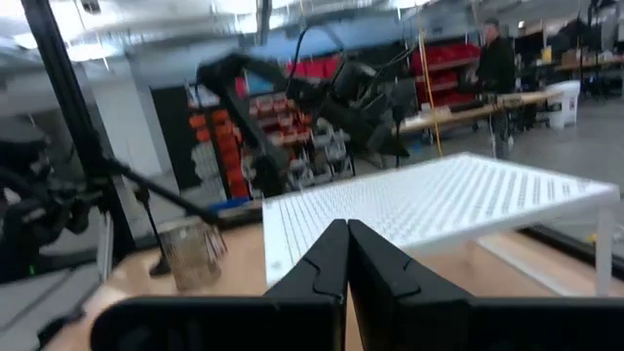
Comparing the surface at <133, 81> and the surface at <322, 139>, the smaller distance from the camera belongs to the surface at <322, 139>.
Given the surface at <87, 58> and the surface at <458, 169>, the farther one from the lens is the surface at <87, 58>.
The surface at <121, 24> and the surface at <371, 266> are 18 feet apart.
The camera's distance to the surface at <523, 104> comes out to 8 feet.
